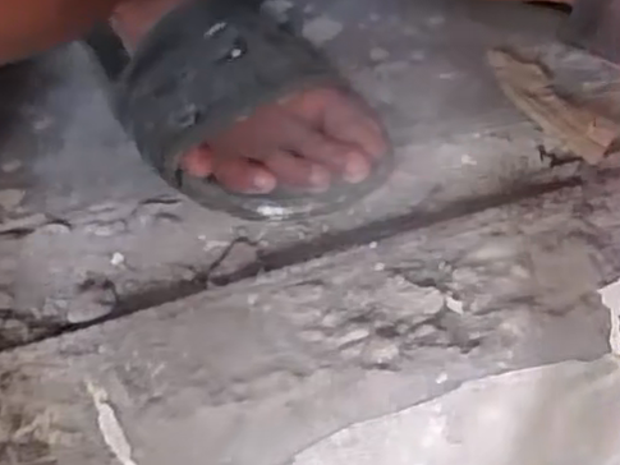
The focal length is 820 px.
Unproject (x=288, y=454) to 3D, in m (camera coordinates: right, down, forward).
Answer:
(-0.006, 0.108, 0.430)

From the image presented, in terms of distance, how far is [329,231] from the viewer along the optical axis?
500 mm

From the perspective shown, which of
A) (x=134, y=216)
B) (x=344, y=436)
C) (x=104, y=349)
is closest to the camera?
(x=344, y=436)

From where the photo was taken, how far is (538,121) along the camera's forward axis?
1.672ft

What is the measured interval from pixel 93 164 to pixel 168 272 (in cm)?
10.6

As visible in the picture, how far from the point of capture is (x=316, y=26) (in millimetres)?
646

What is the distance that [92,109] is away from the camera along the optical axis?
60.3 cm

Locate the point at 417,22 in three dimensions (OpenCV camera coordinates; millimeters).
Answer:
(83, -164, 627)

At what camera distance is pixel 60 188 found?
1.827ft

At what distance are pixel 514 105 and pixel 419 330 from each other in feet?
0.60

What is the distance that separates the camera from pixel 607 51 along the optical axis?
0.57 metres

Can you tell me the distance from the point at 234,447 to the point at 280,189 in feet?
0.46

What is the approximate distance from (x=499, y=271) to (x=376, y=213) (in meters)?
0.09

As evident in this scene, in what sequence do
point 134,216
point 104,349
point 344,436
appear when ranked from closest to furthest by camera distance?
1. point 344,436
2. point 104,349
3. point 134,216

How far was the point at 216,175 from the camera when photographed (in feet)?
1.62

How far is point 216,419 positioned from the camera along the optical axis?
0.44 meters

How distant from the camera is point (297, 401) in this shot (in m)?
0.43

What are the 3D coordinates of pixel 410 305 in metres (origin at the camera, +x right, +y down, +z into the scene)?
(0.056, 0.040, 0.449)

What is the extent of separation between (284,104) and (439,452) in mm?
219

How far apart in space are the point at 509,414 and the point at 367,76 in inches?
10.35

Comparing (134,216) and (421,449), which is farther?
(134,216)

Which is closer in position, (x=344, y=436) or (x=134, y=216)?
(x=344, y=436)
